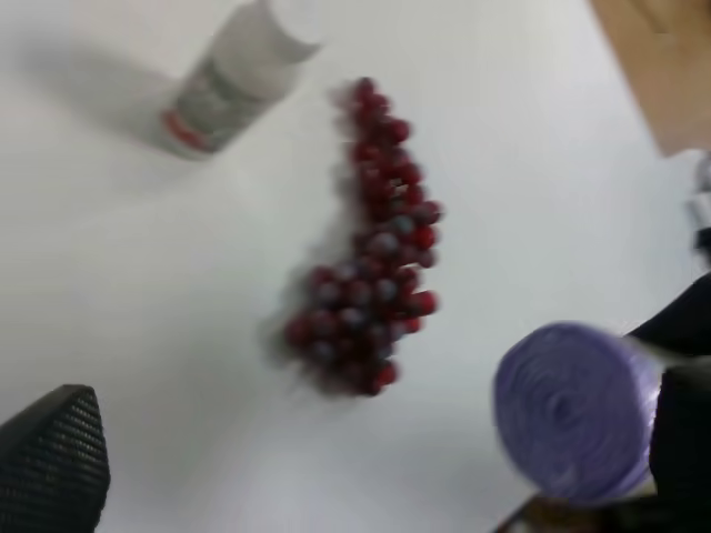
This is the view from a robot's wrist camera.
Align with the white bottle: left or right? left
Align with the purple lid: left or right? right
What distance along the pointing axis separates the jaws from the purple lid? 0.100 metres
